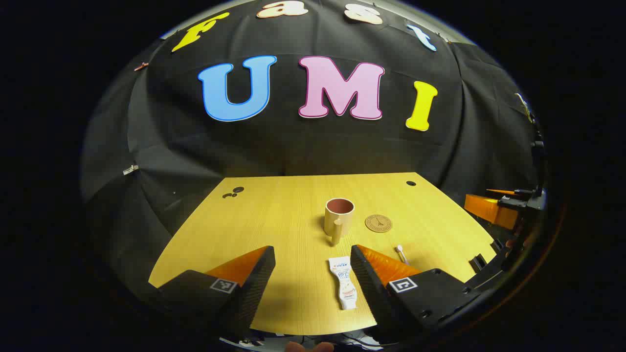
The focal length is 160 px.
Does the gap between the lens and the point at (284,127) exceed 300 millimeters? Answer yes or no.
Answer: Yes.
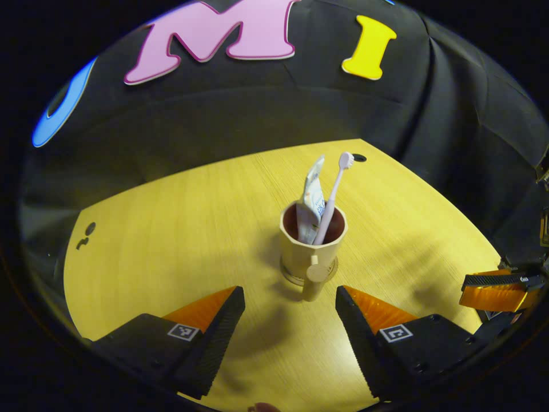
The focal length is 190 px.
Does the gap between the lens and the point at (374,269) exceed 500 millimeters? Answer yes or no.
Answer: No.
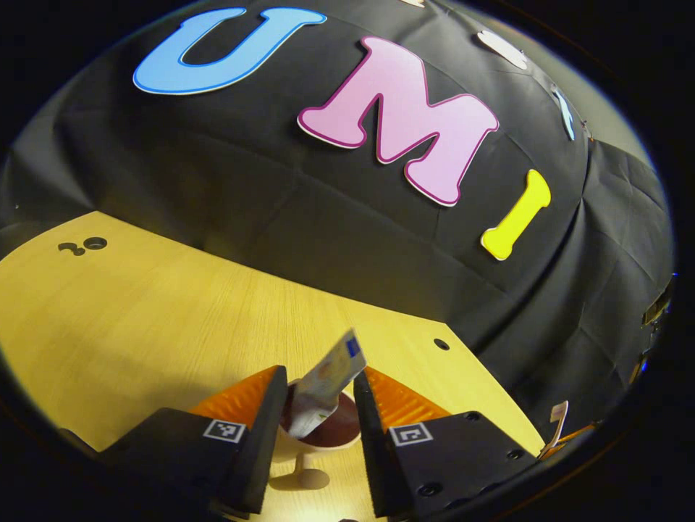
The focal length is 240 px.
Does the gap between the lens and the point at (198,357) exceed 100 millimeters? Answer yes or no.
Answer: Yes.
